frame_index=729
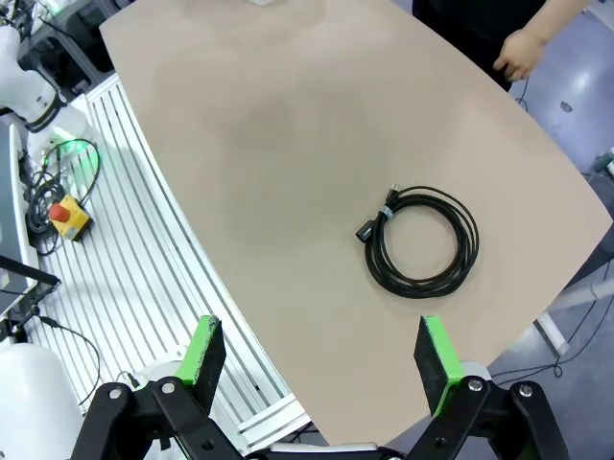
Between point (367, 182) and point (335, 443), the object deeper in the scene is point (367, 182).
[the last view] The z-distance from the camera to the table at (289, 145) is 538 mm.
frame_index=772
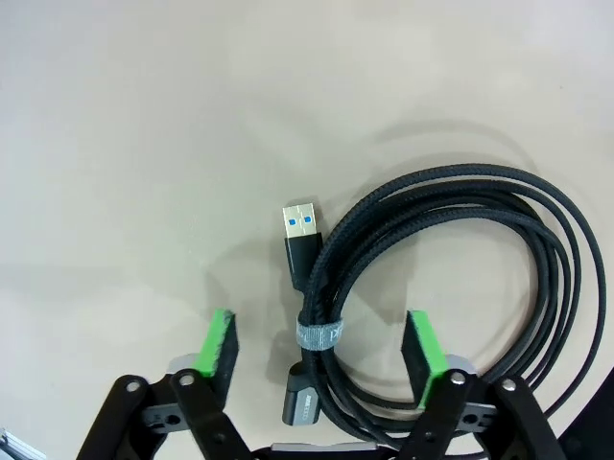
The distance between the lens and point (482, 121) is 130 mm.
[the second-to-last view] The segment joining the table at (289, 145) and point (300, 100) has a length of 94 mm.
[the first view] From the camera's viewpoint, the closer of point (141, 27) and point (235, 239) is point (235, 239).
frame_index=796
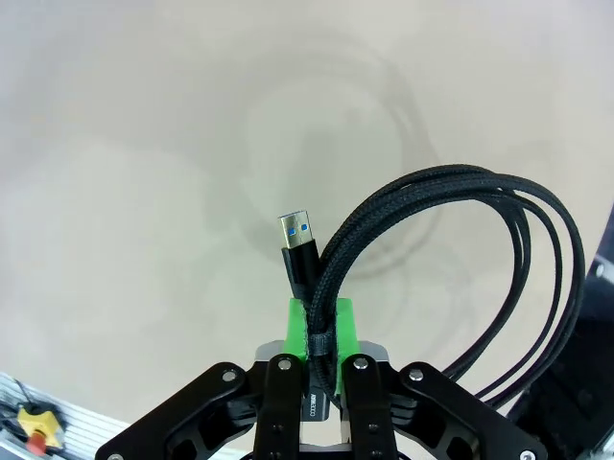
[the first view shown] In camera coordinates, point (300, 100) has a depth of 564 mm.
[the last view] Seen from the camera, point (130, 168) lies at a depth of 223 mm.
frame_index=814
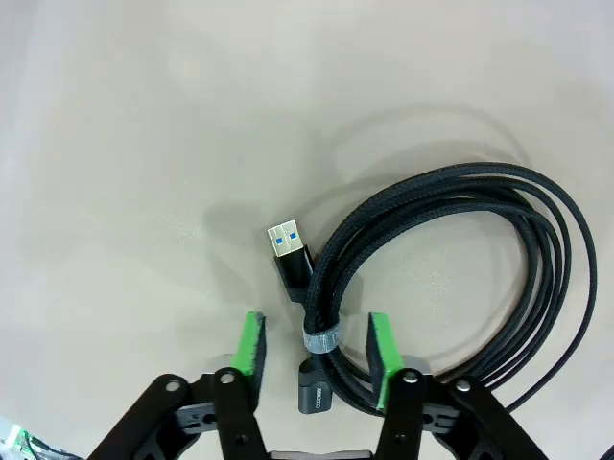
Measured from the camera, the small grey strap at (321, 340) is 141 mm away.
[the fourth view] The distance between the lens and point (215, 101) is 120 mm.
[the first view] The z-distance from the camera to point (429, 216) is 481 mm.
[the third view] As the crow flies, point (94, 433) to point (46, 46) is 669 mm.
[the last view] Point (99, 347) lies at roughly 168 mm from the camera.
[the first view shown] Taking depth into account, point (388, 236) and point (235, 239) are 220 mm apart.
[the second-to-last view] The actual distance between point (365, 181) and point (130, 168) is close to 168 mm.
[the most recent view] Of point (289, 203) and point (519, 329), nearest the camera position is point (289, 203).
